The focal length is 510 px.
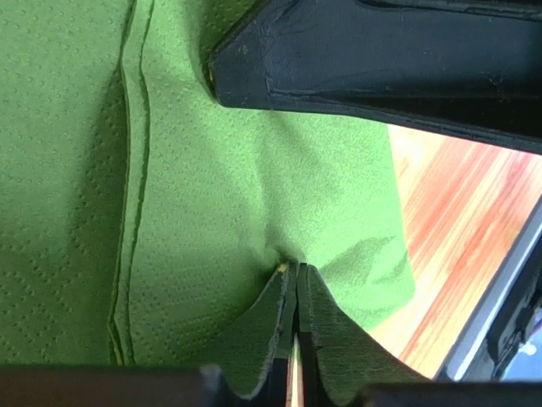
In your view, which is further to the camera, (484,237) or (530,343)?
(530,343)

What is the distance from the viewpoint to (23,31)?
0.08 m

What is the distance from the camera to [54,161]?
9.1 cm

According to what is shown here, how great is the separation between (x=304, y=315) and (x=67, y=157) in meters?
0.05

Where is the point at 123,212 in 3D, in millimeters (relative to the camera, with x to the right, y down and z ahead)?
(-30, 2, 103)

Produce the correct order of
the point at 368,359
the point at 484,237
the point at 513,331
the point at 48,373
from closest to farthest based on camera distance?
1. the point at 48,373
2. the point at 368,359
3. the point at 484,237
4. the point at 513,331

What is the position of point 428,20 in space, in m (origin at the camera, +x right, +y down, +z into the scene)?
(0.028, -0.032, 0.088)

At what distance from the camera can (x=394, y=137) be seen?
0.18 metres

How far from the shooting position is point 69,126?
0.300 ft

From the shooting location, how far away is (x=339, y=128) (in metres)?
0.14

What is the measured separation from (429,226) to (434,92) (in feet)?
0.46

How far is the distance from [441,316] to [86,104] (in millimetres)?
240

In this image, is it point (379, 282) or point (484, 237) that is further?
point (484, 237)

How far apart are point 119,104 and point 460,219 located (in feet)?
0.67

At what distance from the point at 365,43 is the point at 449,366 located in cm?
28.5

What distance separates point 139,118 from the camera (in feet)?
0.33

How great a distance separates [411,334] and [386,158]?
0.13 meters

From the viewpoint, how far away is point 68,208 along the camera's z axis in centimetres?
9.5

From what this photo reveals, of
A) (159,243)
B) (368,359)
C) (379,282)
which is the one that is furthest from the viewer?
(379,282)

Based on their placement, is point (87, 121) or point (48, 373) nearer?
point (48, 373)

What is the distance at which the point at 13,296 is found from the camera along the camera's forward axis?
9.2cm

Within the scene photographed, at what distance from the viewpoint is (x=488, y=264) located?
1.049ft

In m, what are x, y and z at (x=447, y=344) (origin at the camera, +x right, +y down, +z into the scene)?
(0.109, 0.087, 0.304)
